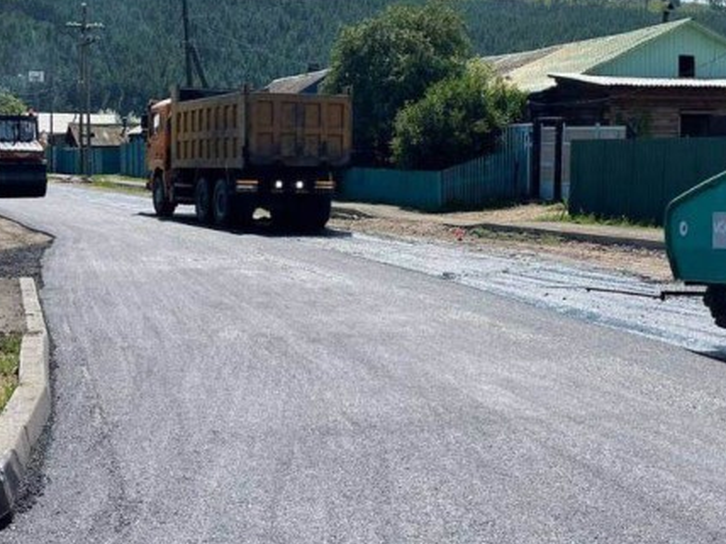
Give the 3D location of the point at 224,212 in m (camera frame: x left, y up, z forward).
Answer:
(2.99, 1.28, 25.50)

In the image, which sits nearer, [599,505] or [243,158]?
[599,505]

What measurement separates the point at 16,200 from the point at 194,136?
12367 millimetres

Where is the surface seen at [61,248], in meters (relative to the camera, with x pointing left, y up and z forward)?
(5.08, 0.40, 19.79)

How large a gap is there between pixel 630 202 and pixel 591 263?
7.29 meters

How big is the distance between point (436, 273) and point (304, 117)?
9.04m

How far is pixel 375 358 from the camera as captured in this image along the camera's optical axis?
32.1 feet

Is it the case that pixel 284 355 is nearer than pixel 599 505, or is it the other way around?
pixel 599 505

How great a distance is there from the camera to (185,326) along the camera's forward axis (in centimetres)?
1136

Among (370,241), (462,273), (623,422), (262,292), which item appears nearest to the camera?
(623,422)

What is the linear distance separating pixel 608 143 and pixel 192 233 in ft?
30.8

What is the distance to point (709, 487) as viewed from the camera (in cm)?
610

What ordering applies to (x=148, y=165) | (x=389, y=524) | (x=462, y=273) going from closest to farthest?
(x=389, y=524)
(x=462, y=273)
(x=148, y=165)

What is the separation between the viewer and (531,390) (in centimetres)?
850

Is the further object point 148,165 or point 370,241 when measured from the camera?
point 148,165

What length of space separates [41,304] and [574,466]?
7.99 metres

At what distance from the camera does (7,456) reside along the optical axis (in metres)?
5.93

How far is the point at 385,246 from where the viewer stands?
21637 mm

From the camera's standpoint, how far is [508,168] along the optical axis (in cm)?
3259

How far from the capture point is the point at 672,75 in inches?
1830

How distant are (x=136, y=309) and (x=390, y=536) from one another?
7758 millimetres

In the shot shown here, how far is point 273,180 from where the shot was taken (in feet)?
81.2

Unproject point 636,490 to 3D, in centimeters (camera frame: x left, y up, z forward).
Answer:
(-137, -109, 601)
